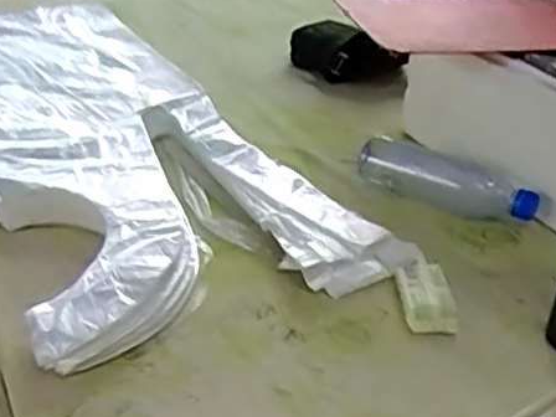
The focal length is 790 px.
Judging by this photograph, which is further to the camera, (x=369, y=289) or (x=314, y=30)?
(x=314, y=30)

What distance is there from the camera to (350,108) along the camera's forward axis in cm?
119.4

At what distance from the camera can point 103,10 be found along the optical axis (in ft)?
5.094

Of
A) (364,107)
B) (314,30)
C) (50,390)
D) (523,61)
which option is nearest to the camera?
(50,390)

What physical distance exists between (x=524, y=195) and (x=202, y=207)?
1.167 ft

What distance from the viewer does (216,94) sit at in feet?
4.315

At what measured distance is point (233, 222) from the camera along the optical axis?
0.859m

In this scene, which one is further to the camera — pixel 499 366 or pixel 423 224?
pixel 423 224

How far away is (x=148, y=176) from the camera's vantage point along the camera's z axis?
0.872 m

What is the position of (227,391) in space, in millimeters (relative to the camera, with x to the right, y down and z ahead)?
(-41, 149, 641)

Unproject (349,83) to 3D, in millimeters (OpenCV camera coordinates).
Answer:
(113, -197, 1257)

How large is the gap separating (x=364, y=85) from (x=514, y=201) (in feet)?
1.460

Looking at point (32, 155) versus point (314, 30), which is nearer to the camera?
point (32, 155)

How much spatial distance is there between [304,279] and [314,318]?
49 millimetres

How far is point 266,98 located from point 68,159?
49.5 centimetres

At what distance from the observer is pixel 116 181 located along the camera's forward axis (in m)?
0.864

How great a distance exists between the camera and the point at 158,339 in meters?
0.694

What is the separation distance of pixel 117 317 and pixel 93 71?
0.617 m

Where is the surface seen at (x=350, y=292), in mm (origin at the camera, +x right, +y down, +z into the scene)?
(70, 81, 764)

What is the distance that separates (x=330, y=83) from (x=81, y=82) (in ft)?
1.317

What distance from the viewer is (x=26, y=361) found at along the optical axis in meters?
0.651

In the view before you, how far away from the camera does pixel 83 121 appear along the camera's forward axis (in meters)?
1.066

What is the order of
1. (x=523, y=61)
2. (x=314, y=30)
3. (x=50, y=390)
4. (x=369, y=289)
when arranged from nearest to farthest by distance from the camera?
(x=50, y=390), (x=369, y=289), (x=523, y=61), (x=314, y=30)
